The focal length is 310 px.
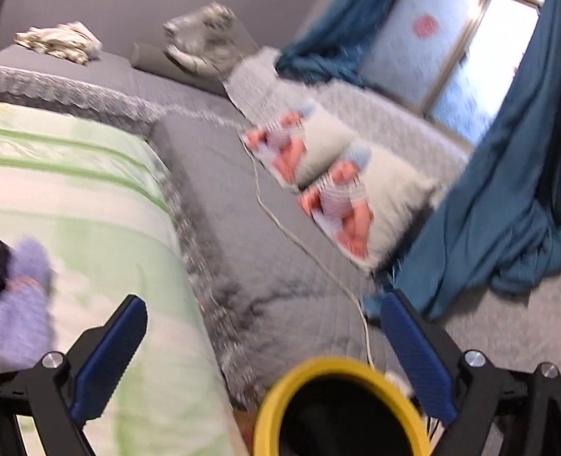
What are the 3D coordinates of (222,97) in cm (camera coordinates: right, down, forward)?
(-38.9, -89.4, 193.6)

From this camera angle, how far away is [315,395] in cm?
35.4

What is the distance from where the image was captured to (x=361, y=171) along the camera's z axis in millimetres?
1004

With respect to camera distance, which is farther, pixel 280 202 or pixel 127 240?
pixel 280 202

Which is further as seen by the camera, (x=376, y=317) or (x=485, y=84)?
(x=485, y=84)

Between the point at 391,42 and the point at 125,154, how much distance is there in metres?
1.916

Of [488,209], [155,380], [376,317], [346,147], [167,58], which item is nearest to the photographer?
[155,380]

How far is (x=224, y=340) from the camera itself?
2.037 feet

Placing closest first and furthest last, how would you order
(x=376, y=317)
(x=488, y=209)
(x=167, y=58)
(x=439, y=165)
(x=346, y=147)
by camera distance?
(x=376, y=317) → (x=488, y=209) → (x=439, y=165) → (x=346, y=147) → (x=167, y=58)

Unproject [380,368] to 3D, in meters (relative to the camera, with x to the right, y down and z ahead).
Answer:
(0.210, 0.293, 0.562)

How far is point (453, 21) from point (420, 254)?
1.545 metres

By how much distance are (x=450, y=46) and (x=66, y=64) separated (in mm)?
2080

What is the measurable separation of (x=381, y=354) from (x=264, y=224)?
17.35 inches

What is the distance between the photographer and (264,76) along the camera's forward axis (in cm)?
173.6

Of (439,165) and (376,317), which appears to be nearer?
(376,317)

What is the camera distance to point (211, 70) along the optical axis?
181.4 cm

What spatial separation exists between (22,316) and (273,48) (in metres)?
2.297

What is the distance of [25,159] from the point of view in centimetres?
30.7

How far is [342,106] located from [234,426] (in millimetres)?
1400

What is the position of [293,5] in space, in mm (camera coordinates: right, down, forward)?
(129, -1765, 1961)

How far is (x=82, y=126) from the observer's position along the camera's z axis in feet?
1.460

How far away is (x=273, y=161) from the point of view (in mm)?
1173

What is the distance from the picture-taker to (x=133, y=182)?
417mm
